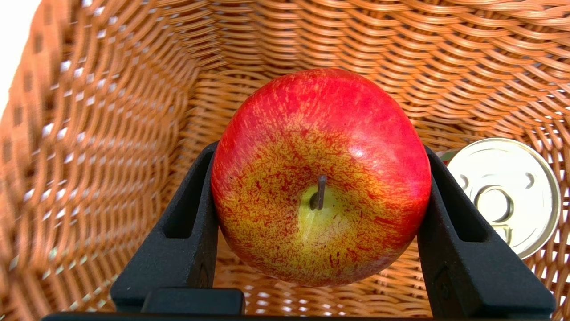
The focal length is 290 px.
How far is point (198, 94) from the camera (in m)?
0.182
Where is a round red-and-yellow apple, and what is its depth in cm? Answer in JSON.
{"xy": [319, 126], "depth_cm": 7.7}
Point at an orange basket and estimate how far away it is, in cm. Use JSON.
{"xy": [141, 69], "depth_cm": 14.3}
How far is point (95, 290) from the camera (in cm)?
12.9
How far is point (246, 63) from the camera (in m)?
0.181
